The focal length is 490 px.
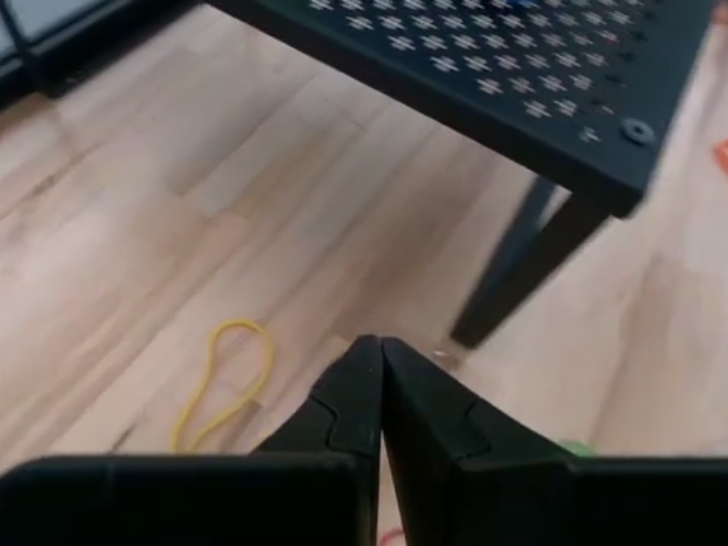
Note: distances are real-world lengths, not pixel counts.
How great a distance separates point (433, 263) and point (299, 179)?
0.096 m

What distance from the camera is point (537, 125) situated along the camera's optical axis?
0.150 m

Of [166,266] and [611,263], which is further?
[611,263]

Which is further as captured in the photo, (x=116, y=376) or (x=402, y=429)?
(x=116, y=376)

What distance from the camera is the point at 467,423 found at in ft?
0.218

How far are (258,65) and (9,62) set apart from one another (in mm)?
156

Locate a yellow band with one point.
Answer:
[226,385]

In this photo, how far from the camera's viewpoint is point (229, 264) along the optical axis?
264mm

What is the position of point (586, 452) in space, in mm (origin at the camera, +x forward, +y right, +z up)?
(239, 106, -86)

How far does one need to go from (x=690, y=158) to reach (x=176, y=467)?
42.8 cm

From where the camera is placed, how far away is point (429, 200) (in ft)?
1.014

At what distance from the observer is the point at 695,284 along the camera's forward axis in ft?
1.008

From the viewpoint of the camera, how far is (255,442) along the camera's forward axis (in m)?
0.220

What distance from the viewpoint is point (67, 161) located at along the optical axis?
282mm

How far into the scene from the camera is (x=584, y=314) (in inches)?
11.14

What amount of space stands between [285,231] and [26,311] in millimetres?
138

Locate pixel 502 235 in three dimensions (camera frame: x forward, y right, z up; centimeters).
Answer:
(30.3, 8.4, 2.3)

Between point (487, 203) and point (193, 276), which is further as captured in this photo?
point (487, 203)
